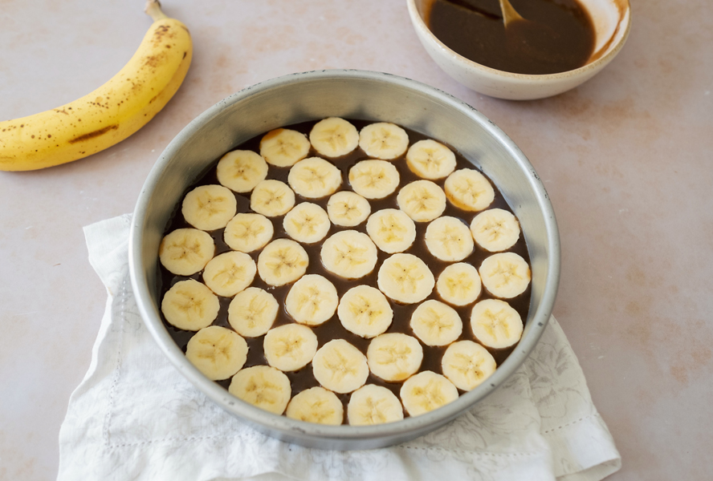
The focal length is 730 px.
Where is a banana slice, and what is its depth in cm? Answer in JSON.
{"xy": [217, 352], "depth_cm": 38.3}
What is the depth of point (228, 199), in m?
0.43
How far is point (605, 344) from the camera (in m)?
0.42
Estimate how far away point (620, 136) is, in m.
0.49
